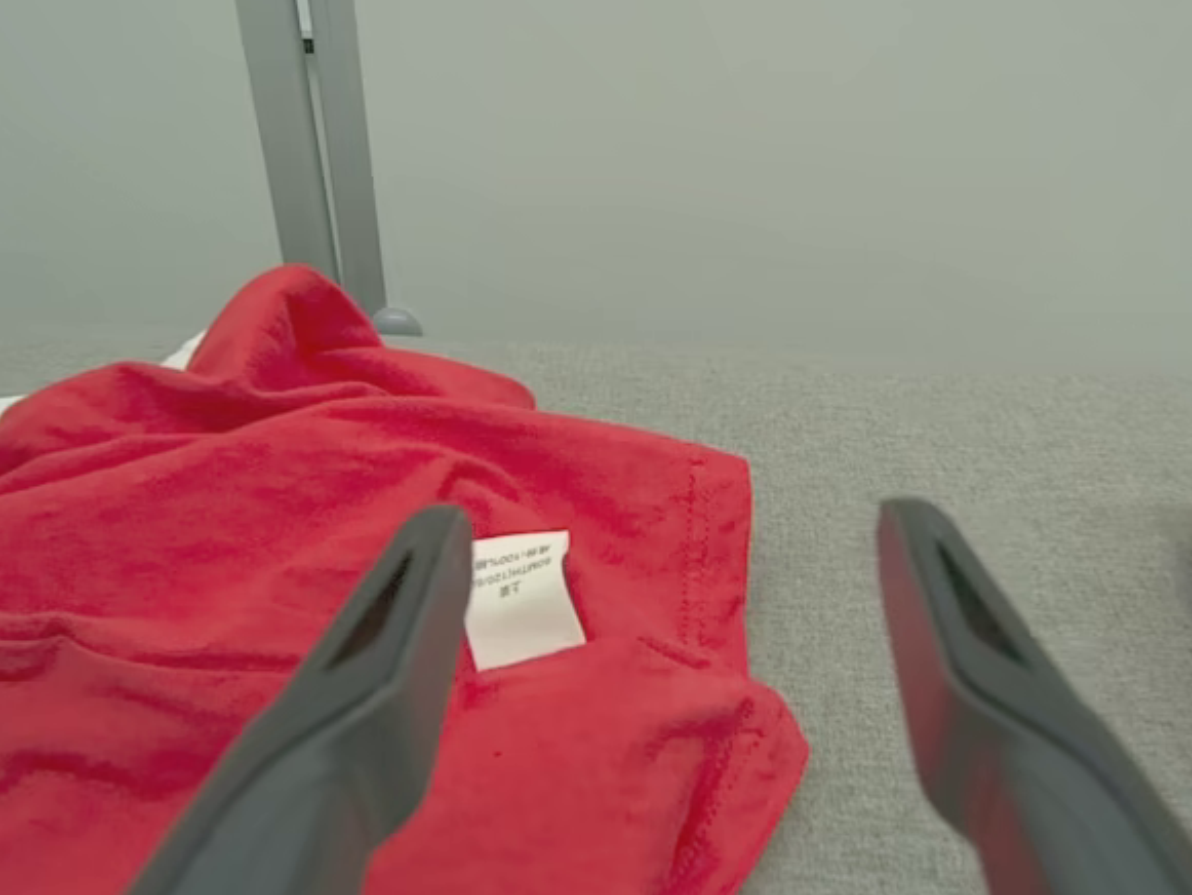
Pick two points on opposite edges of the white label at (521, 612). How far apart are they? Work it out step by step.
Actual size ~ 2.8 cm
Endpoints: (508, 536), (530, 658)
Size in pixels = sqrt((530 - 508)**2 + (658 - 536)**2) = 124 px
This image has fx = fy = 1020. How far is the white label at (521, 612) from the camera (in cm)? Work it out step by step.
Distance = focal length * actual size / size in pixels = 1020 * 2.8 / 124 = 23.0 cm
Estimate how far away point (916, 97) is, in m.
0.685
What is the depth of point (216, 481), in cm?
23.6
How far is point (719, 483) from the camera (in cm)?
27.7
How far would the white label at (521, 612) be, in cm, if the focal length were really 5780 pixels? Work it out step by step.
Distance = focal length * actual size / size in pixels = 5780 * 2.8 / 124 = 130.5 cm
